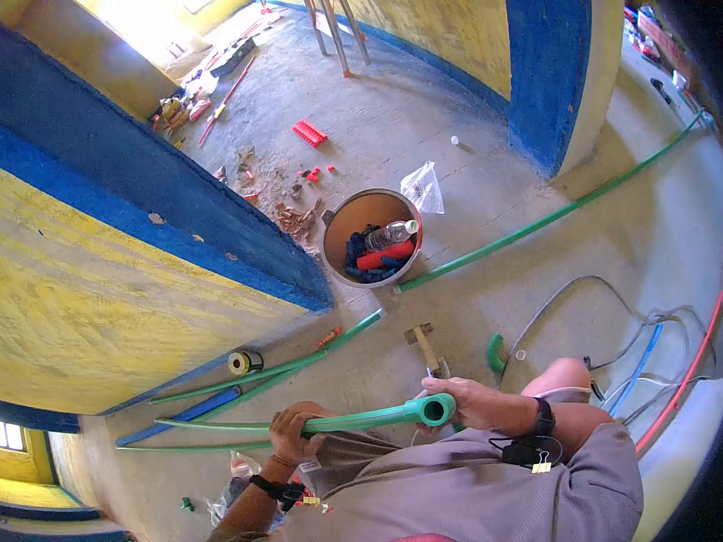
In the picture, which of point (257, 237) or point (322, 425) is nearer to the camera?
point (322, 425)

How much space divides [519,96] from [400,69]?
2.585 ft

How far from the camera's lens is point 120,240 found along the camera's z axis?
297 millimetres

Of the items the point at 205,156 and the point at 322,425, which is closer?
the point at 322,425

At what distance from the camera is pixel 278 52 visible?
166.6 cm

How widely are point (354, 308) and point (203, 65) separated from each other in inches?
142.99

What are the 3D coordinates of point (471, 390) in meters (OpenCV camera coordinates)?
(0.142, 0.148, 0.307)

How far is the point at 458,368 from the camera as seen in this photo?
0.73m

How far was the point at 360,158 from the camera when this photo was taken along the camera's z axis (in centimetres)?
107.5

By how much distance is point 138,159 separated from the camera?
0.30 m

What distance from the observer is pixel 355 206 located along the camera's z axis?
89.8 centimetres

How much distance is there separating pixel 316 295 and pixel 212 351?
411mm

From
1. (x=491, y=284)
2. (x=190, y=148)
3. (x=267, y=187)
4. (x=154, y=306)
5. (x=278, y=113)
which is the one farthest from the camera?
(x=190, y=148)

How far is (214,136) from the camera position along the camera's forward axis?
59.52 inches

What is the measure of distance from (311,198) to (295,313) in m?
0.51

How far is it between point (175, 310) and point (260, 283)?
8.30 inches

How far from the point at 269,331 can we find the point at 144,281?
0.48 meters

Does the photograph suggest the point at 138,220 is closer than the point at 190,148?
Yes

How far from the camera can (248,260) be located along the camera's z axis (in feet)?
1.66

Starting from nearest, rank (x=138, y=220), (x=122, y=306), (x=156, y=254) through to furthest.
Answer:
(x=138, y=220) → (x=156, y=254) → (x=122, y=306)

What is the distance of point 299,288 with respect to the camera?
2.290 ft

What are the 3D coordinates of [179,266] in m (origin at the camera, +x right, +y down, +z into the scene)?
(-0.318, -0.007, 0.415)

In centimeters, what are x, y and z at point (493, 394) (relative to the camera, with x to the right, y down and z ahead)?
(17.3, 15.5, 30.1)
